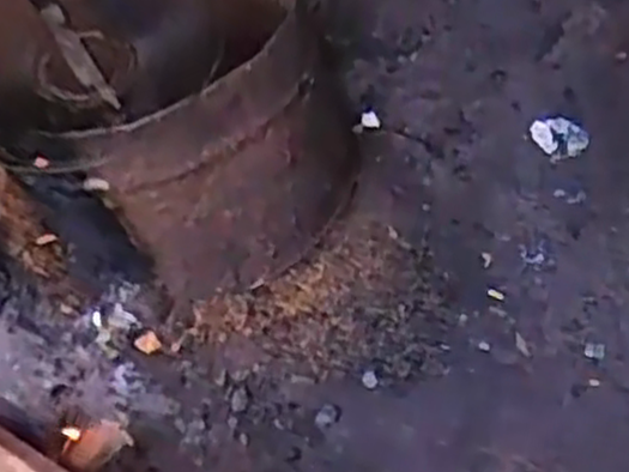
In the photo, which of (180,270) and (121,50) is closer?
(121,50)

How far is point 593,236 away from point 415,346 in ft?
1.306

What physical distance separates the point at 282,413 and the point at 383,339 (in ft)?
0.684

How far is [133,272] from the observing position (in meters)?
1.513

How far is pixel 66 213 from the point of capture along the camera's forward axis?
1.490m

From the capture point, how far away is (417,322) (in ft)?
4.999

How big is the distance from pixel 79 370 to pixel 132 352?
0.088 metres

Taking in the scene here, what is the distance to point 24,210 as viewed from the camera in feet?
5.197

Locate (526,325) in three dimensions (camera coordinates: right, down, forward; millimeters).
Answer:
(359, 152, 1480)

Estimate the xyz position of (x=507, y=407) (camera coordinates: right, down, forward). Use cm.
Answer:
(30.7, 27.6, 139.6)

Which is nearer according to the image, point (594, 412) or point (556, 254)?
point (594, 412)

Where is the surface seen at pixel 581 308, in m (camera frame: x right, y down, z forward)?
(0.457, 0.125, 1.482)

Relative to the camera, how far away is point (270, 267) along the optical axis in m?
1.528

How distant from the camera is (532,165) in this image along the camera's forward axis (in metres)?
1.701

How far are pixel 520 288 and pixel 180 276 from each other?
1.874 feet

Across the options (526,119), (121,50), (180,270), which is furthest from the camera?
(526,119)

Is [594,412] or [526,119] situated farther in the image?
[526,119]

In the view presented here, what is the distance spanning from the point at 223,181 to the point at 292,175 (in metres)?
0.127

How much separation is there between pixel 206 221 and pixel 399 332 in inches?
14.63

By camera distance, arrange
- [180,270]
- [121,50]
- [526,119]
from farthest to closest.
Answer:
[526,119]
[180,270]
[121,50]

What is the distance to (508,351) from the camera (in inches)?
57.58

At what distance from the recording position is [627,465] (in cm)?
131.4

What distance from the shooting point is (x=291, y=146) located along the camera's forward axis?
1442 millimetres
